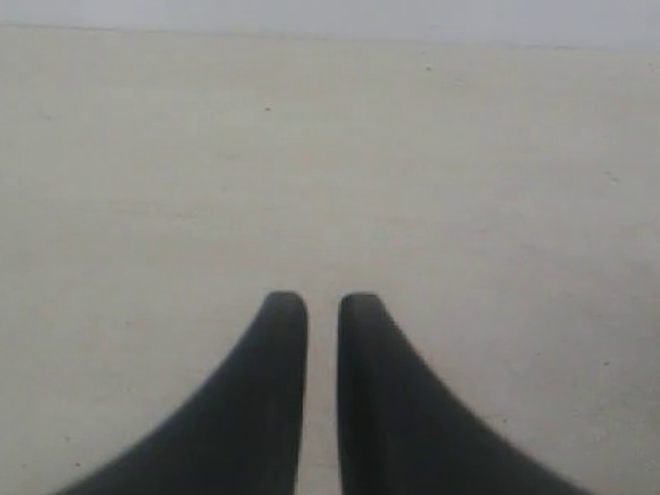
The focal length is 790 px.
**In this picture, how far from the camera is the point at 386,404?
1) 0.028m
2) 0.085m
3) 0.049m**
2

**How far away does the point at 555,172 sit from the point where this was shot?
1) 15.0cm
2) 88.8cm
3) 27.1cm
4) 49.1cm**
4

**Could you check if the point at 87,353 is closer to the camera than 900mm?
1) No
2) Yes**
2

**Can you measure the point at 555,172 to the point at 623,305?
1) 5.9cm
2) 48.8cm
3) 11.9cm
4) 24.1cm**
3

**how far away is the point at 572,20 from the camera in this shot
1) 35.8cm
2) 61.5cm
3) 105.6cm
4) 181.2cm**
2

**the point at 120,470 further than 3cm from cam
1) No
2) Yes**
2

